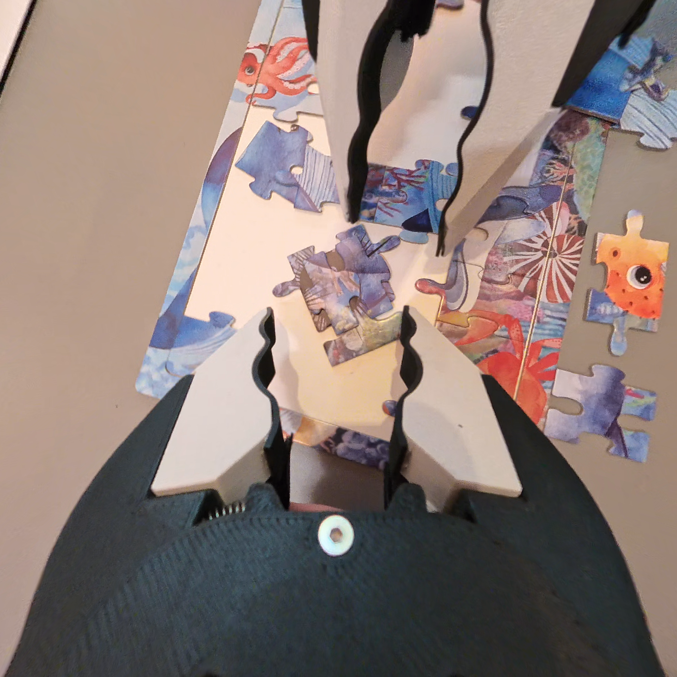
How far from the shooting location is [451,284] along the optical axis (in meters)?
0.154

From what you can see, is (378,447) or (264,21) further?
(264,21)

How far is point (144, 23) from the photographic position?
0.189 meters

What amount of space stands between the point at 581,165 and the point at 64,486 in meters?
0.339

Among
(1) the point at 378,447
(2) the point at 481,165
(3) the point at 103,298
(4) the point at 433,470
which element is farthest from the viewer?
(3) the point at 103,298

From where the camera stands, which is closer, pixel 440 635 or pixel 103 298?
pixel 440 635

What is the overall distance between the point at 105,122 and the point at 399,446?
0.262 meters

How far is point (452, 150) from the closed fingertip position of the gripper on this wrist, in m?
0.113

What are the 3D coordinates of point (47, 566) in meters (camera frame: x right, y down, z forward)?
(-0.050, 0.039, 0.049)

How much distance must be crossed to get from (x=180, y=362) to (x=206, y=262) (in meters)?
0.061

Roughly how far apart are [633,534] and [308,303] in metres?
0.195

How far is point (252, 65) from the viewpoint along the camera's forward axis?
0.587 ft

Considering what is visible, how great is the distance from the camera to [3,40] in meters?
0.195

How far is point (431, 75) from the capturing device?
16.7cm

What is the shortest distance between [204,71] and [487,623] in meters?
0.275

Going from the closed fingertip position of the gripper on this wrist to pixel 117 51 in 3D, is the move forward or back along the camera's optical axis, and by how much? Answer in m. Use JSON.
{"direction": "forward", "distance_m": 0.037}

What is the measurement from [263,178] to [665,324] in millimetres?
230

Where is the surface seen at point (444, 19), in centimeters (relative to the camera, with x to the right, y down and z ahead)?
(6.3, -19.0, 16.9)

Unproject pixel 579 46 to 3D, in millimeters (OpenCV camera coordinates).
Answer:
(62, -75, 73)

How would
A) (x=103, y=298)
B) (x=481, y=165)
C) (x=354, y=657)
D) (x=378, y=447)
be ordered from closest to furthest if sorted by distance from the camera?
(x=354, y=657), (x=481, y=165), (x=378, y=447), (x=103, y=298)

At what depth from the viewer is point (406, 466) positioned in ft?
0.234

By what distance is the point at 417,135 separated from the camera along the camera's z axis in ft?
0.538

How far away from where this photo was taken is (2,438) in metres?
0.169

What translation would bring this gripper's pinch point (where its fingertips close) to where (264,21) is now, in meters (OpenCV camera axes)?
(-0.047, -0.187, 0.029)

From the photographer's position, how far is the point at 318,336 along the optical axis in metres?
0.159

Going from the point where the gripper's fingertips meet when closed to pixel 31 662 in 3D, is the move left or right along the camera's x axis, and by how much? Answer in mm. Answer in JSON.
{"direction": "left", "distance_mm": 43}

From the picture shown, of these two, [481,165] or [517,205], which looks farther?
[517,205]
